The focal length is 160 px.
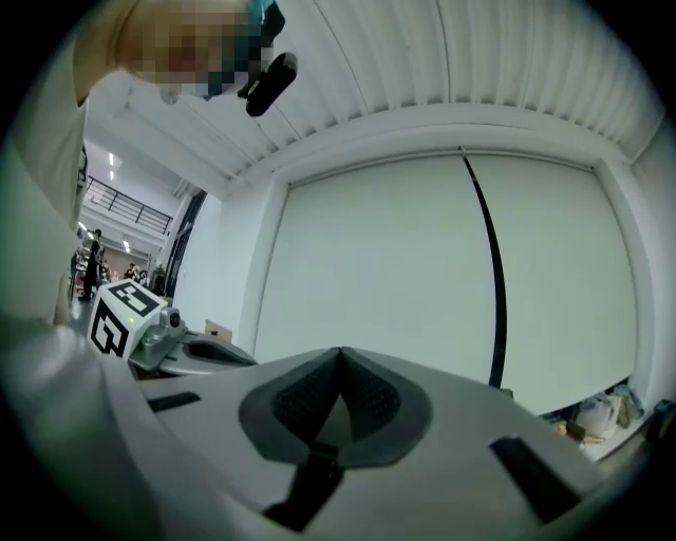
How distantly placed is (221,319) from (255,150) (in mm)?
1989

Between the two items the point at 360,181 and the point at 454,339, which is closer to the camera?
the point at 454,339

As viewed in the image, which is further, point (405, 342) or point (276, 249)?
point (276, 249)

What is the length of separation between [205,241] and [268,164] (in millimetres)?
1456

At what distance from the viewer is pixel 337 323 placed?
1.05 metres

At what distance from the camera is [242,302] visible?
1204 mm

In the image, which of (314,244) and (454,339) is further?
(314,244)

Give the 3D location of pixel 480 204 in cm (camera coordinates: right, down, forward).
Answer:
(100.1, -47.2, 88.6)

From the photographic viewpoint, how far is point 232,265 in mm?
1405

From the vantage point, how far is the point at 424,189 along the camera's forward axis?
108.2cm

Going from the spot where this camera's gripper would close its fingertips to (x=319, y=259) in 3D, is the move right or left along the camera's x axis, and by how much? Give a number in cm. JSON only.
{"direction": "left", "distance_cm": 16.3}

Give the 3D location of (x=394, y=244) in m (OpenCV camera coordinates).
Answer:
(0.368, -0.174, 1.059)

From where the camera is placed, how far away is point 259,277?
135.6 cm

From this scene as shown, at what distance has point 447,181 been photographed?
1.03 m

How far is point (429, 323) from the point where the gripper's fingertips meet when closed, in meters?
0.95

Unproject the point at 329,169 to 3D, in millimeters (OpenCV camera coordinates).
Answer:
(-125, -1052, 1509)

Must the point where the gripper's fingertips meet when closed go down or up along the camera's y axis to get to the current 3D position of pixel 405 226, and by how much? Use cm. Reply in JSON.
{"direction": "up", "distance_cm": 35.9}

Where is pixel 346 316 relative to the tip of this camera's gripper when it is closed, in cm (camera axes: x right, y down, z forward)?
(4.7, 25.9, 93.7)

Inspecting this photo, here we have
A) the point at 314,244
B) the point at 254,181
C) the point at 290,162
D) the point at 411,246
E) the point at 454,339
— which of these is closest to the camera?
the point at 454,339

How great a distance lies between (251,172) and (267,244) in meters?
1.12

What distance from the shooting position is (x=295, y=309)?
3.974 ft

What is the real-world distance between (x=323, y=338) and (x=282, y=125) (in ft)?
6.84

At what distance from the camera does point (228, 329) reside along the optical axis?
1.20 m

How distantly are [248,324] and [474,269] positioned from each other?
1730 mm

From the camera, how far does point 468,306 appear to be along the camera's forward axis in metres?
0.79

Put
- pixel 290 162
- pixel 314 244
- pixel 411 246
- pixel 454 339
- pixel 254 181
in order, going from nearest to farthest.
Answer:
pixel 454 339, pixel 411 246, pixel 314 244, pixel 290 162, pixel 254 181

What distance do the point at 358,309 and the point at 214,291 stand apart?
1526 mm
